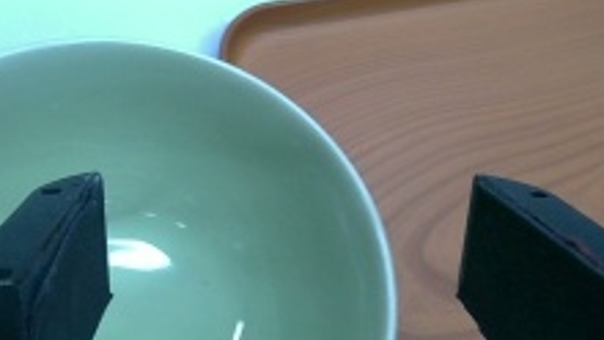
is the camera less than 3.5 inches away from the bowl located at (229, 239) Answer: No.
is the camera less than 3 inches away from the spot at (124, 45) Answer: No.
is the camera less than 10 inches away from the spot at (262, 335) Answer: Yes.
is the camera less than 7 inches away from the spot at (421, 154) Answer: No.
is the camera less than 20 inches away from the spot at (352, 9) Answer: Yes.
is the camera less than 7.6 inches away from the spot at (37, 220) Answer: Yes.
